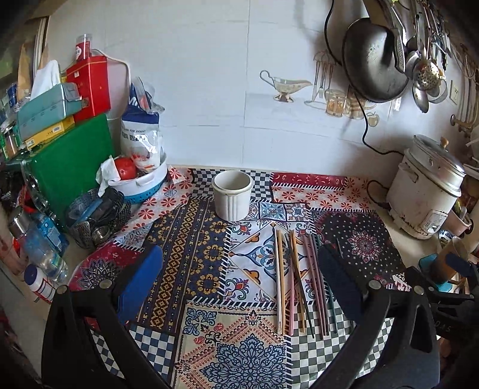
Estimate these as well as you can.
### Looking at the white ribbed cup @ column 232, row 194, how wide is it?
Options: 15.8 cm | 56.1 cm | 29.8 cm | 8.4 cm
8.4 cm

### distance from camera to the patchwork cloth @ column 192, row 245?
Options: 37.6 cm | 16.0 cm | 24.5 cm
37.6 cm

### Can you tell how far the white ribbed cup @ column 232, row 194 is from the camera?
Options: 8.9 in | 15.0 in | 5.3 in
15.0 in

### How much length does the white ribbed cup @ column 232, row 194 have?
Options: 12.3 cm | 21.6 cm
12.3 cm

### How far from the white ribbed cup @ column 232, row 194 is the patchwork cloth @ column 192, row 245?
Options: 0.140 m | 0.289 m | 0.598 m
0.140 m

